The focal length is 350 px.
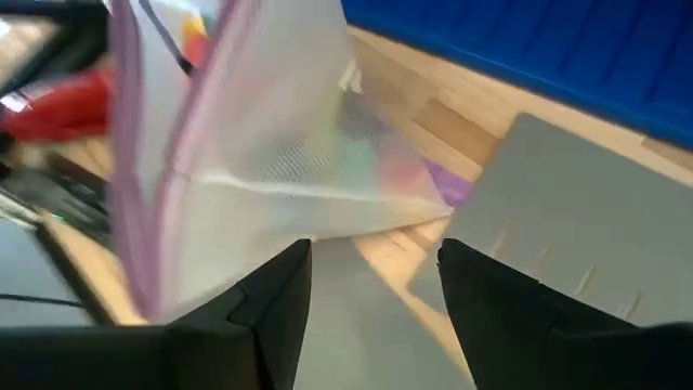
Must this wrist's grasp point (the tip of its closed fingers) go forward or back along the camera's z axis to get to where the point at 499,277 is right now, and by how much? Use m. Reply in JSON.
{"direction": "back", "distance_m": 0.032}

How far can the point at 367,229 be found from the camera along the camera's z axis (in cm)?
27.1

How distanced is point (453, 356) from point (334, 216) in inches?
5.44

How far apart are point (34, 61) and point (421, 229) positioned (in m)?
0.50

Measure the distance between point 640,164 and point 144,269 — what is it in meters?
0.36

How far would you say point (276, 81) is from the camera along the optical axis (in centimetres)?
21.3

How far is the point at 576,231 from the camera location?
0.27 m

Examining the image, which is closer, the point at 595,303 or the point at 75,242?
the point at 595,303

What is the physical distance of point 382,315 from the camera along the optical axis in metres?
0.28

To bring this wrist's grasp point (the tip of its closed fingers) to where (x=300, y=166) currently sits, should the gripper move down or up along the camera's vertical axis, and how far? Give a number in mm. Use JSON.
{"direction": "up", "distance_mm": 39}

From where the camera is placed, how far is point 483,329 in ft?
0.26

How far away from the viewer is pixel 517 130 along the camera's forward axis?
0.974 ft

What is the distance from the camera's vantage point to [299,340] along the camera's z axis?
8.7 cm

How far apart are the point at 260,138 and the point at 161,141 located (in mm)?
55

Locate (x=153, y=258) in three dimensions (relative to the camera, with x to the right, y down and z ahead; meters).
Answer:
(-0.114, 0.037, 0.206)

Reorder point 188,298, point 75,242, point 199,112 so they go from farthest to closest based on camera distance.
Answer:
point 75,242 → point 188,298 → point 199,112

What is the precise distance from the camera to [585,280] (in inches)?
10.06

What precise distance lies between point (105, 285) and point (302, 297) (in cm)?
33.6

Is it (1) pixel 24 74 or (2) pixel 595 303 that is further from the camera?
(1) pixel 24 74

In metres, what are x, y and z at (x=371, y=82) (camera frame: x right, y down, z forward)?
(0.024, -0.110, 0.340)

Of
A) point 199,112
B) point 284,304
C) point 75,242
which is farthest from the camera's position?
point 75,242

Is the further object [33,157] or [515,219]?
[33,157]

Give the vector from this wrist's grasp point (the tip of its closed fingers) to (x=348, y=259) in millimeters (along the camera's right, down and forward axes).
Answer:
(-9, 35, 187)

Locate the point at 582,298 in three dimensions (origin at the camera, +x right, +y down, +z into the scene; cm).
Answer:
(17.1, 7.4, 25.3)

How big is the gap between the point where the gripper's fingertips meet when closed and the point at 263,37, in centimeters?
14.7

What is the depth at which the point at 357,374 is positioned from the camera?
27.0 centimetres

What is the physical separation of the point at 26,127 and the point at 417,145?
41.0 centimetres
